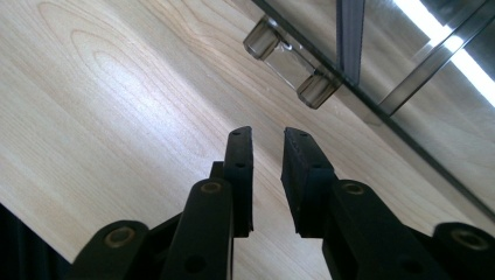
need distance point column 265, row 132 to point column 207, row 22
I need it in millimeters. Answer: ~81 millimeters
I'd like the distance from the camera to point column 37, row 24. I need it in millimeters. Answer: ~176 millimeters
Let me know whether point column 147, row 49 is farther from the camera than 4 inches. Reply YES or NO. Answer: YES
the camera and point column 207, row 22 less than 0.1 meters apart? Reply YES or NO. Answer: NO
